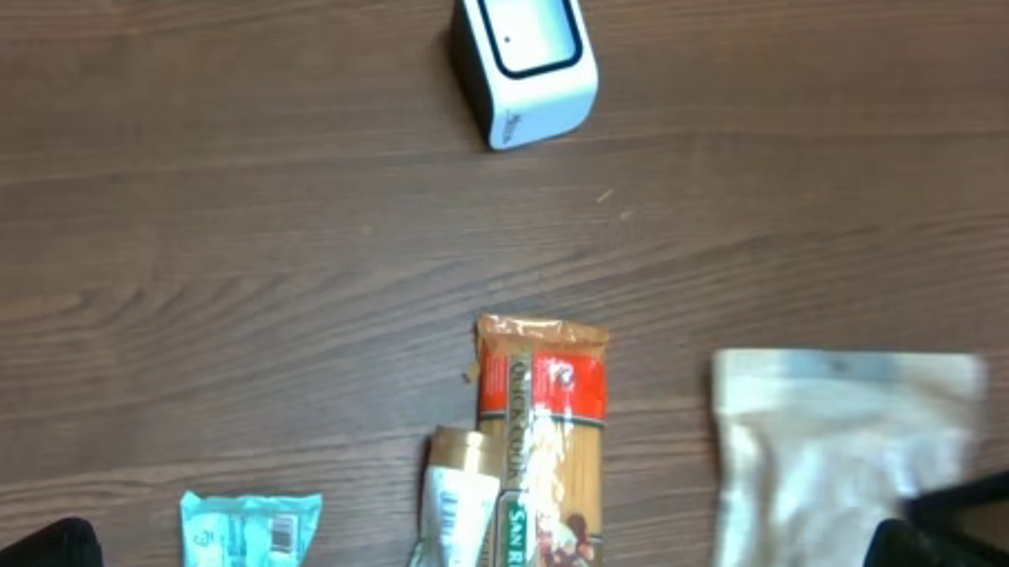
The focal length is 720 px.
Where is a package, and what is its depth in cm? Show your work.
Position in the image: (543, 354)
Endpoints: (497, 509), (601, 511)
Apparent size = √((601 − 497)² + (511 − 509)²) = 104 px
Real size ≈ 7.2 cm
Depth = focal length × real size / apparent size = 720 × 7.2 / 104 = 49.8 cm
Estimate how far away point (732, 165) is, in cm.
61.9
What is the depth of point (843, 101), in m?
0.664
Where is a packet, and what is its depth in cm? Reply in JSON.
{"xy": [247, 534], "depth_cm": 43.2}
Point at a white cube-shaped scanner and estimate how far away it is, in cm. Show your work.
Position in the image: (523, 58)
Endpoints: (454, 65), (584, 27)
Apparent size = √((584 − 454)² + (65 − 27)²) = 135 px
Real size ≈ 10.5 cm
Depth = focal length × real size / apparent size = 720 × 10.5 / 135 = 56.0 cm
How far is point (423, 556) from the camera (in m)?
0.457
